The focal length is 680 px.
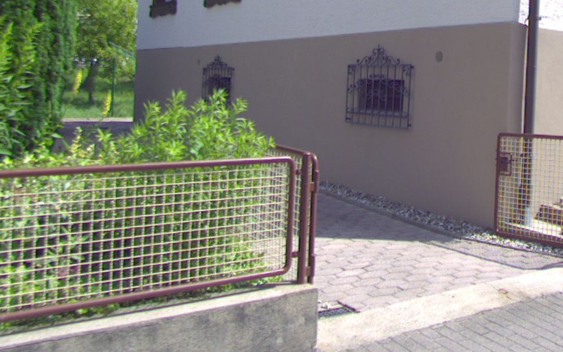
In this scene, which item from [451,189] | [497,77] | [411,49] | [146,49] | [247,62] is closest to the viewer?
[497,77]

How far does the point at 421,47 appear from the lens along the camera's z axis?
7.00 meters

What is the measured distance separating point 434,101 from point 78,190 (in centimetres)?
401

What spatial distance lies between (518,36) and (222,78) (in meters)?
6.42

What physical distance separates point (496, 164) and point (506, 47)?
105cm

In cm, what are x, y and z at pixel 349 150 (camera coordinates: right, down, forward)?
(83, -29, 825)

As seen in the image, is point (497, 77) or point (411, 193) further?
point (411, 193)

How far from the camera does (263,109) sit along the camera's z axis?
10281mm

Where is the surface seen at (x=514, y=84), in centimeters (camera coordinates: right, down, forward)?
(210, -78, 589)

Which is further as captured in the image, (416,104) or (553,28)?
(416,104)

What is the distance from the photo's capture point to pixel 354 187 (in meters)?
8.14

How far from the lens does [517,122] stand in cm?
596

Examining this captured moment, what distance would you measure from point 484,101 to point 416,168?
120 centimetres

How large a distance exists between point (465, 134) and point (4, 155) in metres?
3.88

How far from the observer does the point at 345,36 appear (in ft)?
27.1

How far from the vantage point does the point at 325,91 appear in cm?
873

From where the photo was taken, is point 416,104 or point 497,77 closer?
point 497,77

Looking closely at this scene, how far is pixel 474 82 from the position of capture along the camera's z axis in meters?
6.30

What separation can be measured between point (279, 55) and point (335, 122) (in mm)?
1764

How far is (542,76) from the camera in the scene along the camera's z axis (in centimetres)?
606

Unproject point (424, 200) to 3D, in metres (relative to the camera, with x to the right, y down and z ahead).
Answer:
(1.50, 0.26, 7.06)

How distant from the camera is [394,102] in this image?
25.1 feet

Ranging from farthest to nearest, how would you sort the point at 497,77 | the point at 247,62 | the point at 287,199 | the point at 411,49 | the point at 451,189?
the point at 247,62 → the point at 287,199 → the point at 411,49 → the point at 451,189 → the point at 497,77
